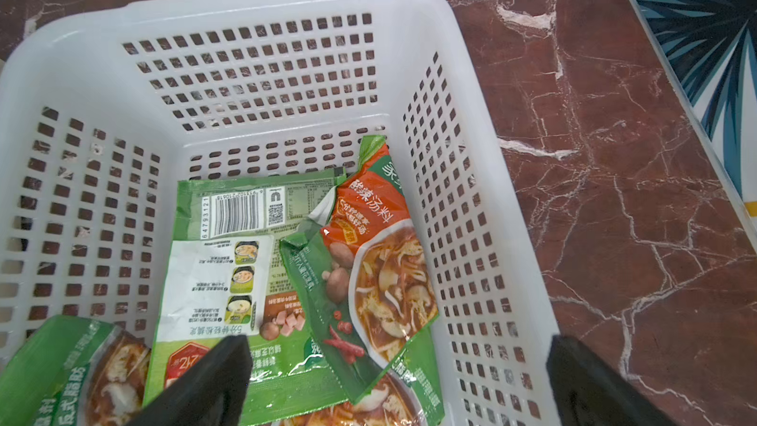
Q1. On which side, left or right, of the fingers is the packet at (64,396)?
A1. Left.

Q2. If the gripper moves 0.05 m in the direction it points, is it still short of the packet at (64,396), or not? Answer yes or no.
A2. No.

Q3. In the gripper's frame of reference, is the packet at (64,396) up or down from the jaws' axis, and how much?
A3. Down: 0.080 m.

